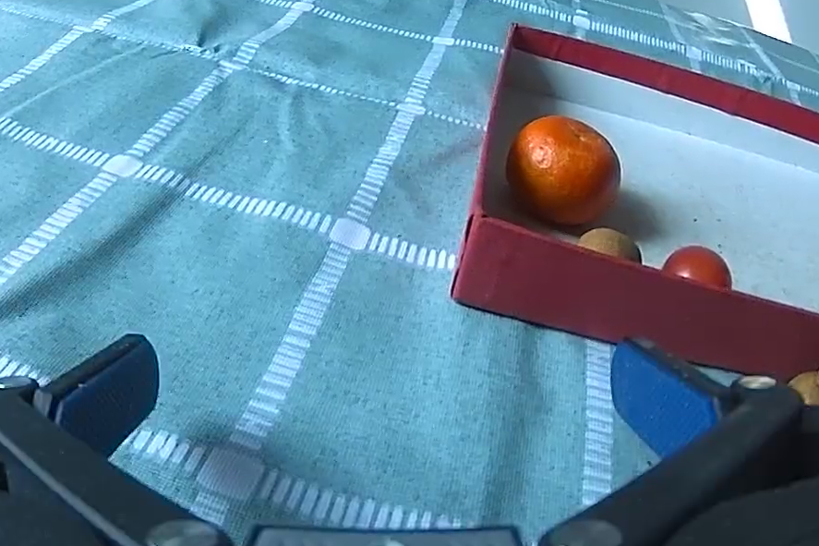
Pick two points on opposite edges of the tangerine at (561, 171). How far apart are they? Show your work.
True span ~ 4.4 cm
Endpoints: (511, 146), (614, 197)
Span in the image = sqrt((614 - 511)**2 + (197 - 146)**2) = 115 px
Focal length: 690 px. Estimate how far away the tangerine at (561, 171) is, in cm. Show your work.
Distance from the camera = focal length * true span / span in the image = 690 * 4.4 / 115 = 26.4 cm
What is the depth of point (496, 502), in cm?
15.5
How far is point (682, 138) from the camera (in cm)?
34.6
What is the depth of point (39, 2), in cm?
37.5
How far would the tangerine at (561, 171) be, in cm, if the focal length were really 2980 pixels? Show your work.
Distance from the camera = focal length * true span / span in the image = 2980 * 4.4 / 115 = 114.0 cm
